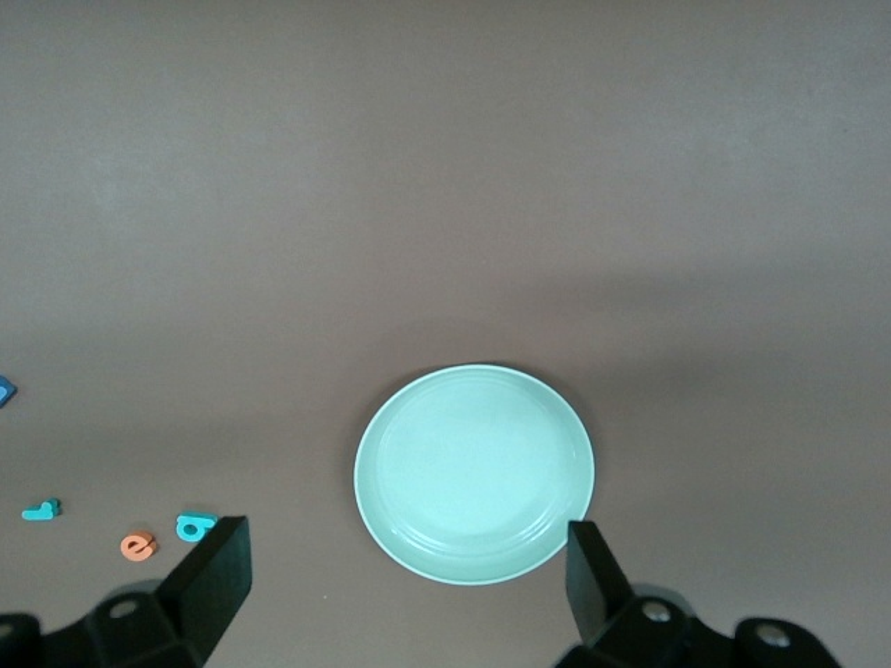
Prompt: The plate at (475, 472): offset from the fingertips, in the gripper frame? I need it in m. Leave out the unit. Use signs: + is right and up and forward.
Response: (0.036, -0.092, 0.290)

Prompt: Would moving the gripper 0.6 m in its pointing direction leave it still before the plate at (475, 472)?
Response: No.

